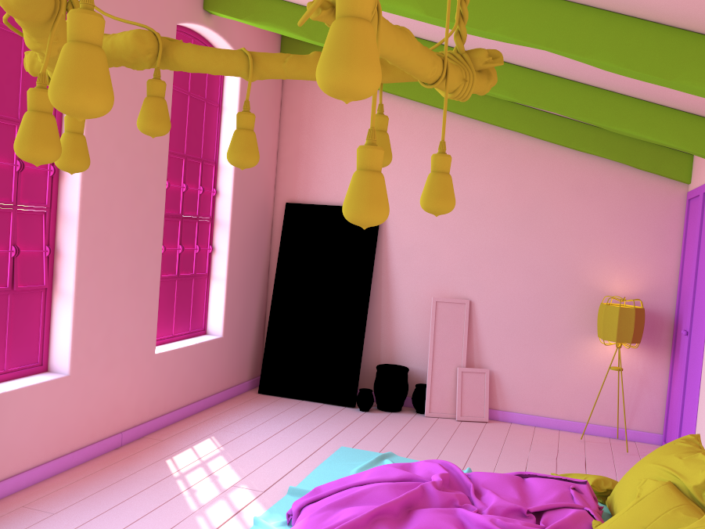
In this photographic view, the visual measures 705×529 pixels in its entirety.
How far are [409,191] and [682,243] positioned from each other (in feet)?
9.41

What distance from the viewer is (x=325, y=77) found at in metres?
1.04

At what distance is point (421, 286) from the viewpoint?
774 centimetres

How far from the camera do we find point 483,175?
7.50 m

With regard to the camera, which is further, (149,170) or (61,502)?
(149,170)

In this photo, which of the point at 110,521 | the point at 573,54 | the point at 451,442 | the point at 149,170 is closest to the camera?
the point at 573,54

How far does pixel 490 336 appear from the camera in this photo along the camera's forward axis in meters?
7.52

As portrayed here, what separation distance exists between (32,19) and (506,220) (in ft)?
20.9

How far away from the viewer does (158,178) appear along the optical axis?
235 inches

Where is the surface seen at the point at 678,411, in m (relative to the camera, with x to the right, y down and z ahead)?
(2.94, 1.32, 6.20)

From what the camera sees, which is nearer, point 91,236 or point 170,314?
point 91,236

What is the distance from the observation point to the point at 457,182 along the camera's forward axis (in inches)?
299

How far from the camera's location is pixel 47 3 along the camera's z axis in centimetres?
148

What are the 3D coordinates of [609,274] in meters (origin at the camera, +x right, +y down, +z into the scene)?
(2.66, 0.10, 7.13)

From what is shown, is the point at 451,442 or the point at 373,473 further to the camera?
the point at 451,442

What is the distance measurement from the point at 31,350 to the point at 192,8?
3.27 m

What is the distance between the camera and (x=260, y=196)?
7889mm

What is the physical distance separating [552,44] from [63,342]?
3921 millimetres

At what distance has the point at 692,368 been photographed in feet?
19.2

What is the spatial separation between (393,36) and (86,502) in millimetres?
4104

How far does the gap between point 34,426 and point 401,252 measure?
4.24 meters

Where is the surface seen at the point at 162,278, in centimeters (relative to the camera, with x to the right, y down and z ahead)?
(-178, 13, 654)

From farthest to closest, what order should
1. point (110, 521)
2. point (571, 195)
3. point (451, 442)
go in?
1. point (571, 195)
2. point (451, 442)
3. point (110, 521)
